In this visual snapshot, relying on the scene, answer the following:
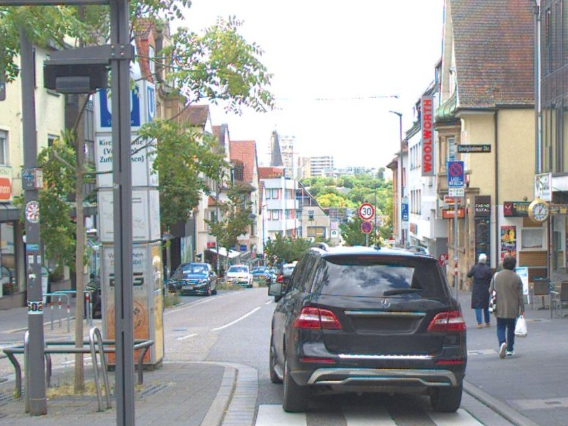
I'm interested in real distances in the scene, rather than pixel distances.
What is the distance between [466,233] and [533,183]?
367 centimetres

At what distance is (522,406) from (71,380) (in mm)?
5937

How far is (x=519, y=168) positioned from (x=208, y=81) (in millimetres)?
33928

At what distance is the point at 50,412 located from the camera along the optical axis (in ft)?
38.0

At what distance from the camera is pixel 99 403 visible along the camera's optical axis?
1226 centimetres

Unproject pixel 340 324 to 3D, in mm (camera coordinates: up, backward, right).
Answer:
(-1048, -10804, 550)

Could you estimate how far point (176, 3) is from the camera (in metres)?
10.6

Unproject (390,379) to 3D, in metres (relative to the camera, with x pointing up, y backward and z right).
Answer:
(-1.56, -10.68, 1.04)

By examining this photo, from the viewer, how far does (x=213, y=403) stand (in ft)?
40.8

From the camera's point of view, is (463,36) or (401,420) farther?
(463,36)

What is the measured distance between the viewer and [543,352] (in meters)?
17.9

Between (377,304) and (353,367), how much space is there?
0.63 m

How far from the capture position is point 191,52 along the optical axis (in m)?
14.1

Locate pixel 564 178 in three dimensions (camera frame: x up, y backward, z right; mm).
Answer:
(1183, -38123, 9894)

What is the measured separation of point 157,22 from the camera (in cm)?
1144

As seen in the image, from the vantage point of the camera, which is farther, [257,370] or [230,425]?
[257,370]

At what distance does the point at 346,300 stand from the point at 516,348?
797cm

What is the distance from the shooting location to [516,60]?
46.4 meters

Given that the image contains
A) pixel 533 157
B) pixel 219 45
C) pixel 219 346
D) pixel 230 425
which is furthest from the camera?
pixel 533 157

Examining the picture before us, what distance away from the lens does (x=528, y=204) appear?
42953 millimetres

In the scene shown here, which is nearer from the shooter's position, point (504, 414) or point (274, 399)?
point (504, 414)

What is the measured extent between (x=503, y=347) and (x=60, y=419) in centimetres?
850

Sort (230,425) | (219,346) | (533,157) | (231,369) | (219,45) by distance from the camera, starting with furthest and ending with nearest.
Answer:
(533,157)
(219,346)
(231,369)
(219,45)
(230,425)
